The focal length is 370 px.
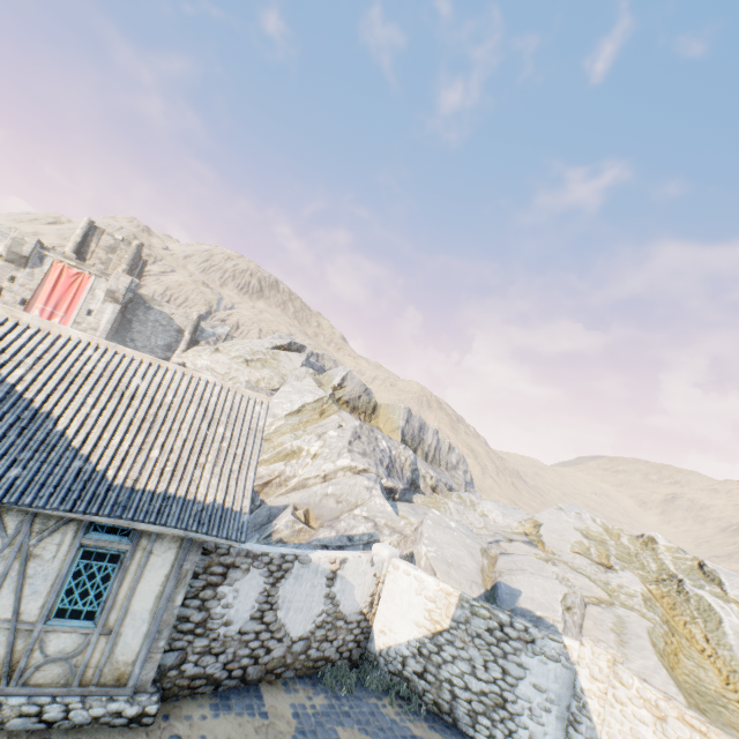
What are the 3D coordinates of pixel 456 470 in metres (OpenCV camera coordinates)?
(9.03, 10.47, 38.28)

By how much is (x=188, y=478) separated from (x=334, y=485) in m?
12.2

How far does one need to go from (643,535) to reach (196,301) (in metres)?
78.3

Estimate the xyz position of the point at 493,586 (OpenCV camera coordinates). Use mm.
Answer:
(4102, 7155, 12211)

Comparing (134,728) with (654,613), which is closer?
(134,728)

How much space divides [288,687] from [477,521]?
45.3 ft

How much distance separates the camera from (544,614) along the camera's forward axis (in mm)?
10289

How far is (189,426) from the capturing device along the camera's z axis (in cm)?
844

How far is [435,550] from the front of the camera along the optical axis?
1342 cm

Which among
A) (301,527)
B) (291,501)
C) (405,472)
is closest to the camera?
(301,527)

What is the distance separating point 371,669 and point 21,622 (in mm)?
8307

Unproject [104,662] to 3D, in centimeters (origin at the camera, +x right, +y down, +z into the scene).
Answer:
(-476, 526, 664)

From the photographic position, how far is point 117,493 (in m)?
6.77

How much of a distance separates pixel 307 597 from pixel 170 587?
3.73 meters

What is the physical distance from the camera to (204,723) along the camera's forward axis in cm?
720

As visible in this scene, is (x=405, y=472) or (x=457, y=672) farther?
(x=405, y=472)

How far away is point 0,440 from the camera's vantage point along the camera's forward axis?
21.0 ft

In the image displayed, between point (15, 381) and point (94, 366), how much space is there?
130 cm

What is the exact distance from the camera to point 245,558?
839 centimetres

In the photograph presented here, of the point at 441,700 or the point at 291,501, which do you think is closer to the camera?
the point at 441,700

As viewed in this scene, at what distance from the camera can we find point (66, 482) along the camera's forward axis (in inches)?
255

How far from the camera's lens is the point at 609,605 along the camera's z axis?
12.4m

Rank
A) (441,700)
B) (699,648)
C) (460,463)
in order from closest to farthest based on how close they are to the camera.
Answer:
(441,700) → (699,648) → (460,463)
